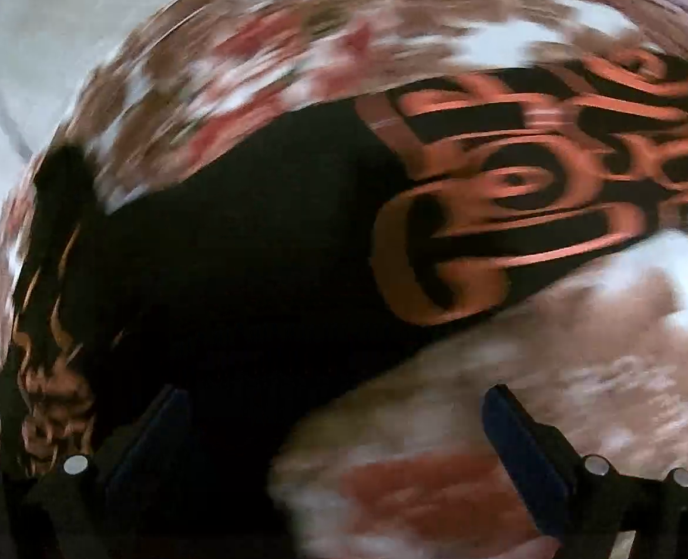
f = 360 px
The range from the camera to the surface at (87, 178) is 44.5 cm.
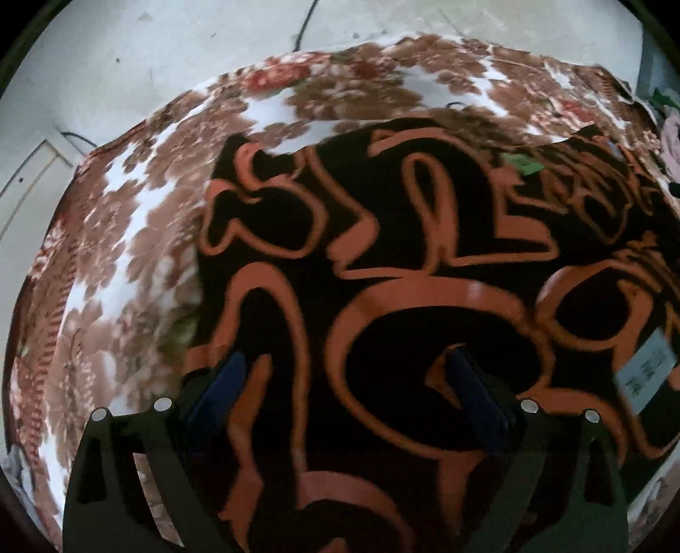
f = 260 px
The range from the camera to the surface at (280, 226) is 14.2 cm.
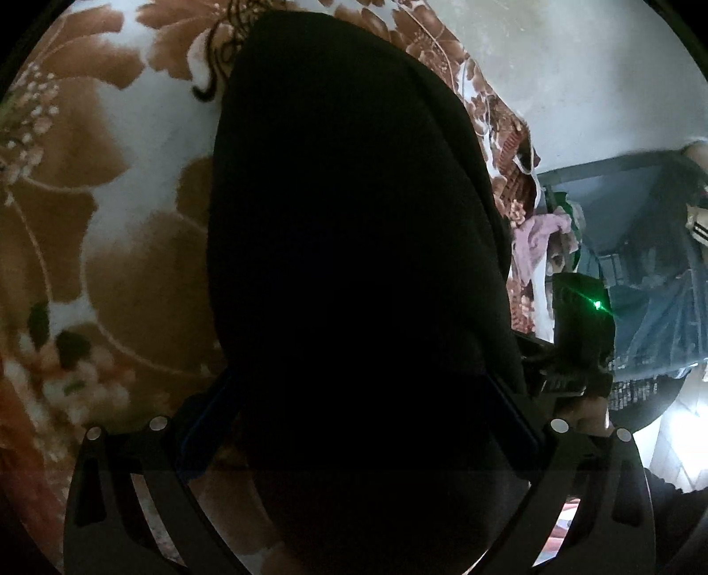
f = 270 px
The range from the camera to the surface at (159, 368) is 8.7 cm.
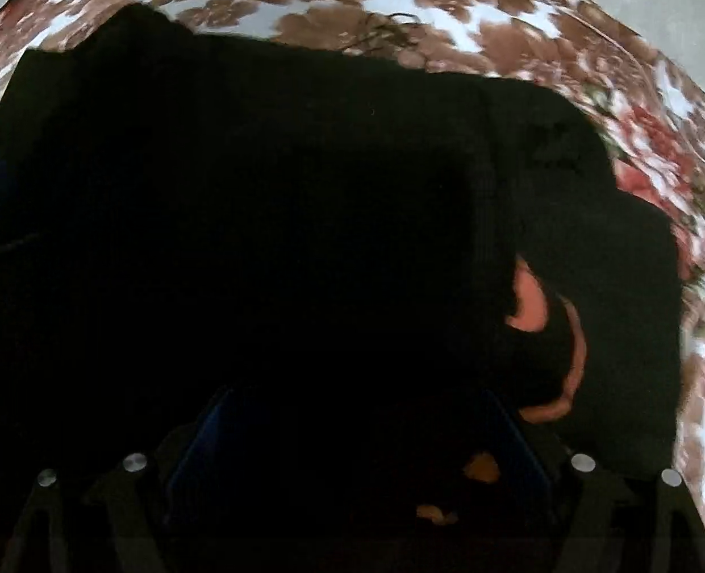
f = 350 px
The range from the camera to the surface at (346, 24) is 27.1 cm.
